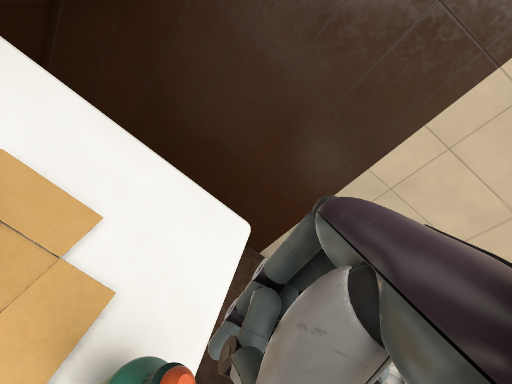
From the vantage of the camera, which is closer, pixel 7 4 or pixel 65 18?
pixel 7 4

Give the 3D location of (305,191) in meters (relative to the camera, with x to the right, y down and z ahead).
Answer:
(0.270, -0.003, 1.531)

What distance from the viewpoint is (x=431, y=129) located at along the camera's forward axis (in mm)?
1209

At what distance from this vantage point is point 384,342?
0.224 feet

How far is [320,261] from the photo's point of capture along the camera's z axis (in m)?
0.149

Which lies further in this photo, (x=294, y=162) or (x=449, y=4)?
(x=294, y=162)

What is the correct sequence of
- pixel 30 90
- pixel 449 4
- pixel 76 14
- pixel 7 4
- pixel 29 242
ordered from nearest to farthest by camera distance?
pixel 29 242
pixel 30 90
pixel 449 4
pixel 7 4
pixel 76 14

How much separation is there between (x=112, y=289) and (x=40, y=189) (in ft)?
0.619

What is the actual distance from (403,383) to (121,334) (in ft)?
5.364

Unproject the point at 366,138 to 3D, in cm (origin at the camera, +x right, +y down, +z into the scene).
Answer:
(51.0, -24.7, 129.7)

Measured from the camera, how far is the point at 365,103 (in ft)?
3.989

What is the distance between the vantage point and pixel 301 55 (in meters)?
1.173

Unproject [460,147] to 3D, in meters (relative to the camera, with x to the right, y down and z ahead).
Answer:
(0.889, -0.194, 1.221)

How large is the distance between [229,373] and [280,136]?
1325mm

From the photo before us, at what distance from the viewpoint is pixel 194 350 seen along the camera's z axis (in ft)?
1.408

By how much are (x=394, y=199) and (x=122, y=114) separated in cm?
151.6

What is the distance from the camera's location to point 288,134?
1376 millimetres

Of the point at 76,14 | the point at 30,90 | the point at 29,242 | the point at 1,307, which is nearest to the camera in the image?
the point at 1,307

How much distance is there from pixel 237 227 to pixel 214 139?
93.3 cm

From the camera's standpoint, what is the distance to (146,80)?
1400 mm

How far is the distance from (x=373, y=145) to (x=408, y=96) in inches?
9.64

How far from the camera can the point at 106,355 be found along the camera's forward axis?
0.360 m

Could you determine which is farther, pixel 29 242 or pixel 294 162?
pixel 294 162
